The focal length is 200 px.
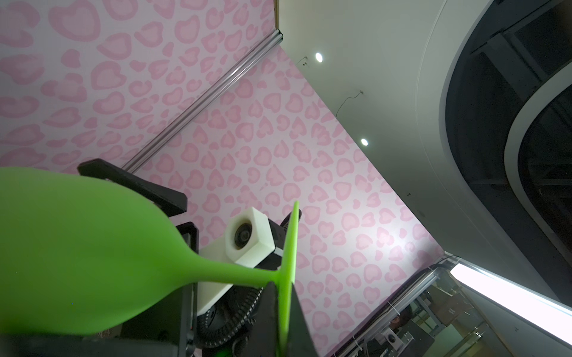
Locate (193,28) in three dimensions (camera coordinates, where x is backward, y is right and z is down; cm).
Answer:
(-51.5, -21.7, -36.3)

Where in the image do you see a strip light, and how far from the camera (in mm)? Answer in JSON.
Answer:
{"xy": [510, 299], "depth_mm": 513}

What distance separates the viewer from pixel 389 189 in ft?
2.604

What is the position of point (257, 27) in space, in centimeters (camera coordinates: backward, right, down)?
(-67.7, -7.1, -47.9)

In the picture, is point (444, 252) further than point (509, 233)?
No

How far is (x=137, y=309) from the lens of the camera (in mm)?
95

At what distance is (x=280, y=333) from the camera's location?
6.7cm

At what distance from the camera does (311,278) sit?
791 mm

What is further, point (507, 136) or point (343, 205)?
point (507, 136)

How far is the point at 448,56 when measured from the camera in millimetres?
1407

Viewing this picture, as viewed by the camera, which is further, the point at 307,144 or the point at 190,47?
the point at 307,144

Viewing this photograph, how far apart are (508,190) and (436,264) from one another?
2.070 metres

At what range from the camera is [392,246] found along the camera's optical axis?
30.91 inches

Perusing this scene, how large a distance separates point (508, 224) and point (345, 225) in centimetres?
237.7

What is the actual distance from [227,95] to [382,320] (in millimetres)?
991

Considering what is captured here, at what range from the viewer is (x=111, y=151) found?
642mm

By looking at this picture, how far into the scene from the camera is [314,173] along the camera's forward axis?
0.795 metres

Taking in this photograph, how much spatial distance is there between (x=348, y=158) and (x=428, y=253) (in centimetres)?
46.4
